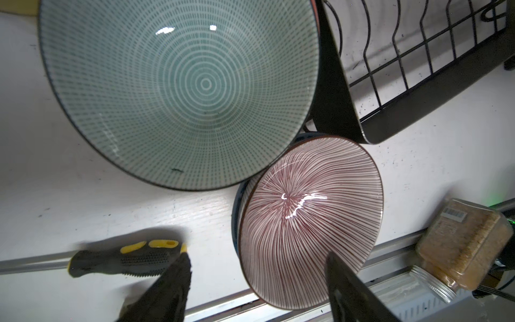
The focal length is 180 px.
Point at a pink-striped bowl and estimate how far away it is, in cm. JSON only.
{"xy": [309, 217], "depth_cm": 16.6}
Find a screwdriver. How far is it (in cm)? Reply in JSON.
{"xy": [125, 259], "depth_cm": 14.2}
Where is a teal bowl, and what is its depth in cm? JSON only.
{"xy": [177, 86], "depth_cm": 11.6}
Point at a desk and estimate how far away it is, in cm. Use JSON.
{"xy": [69, 178], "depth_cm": 14.2}
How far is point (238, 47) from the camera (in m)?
0.111
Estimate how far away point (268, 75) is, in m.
0.109
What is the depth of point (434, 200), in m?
0.249
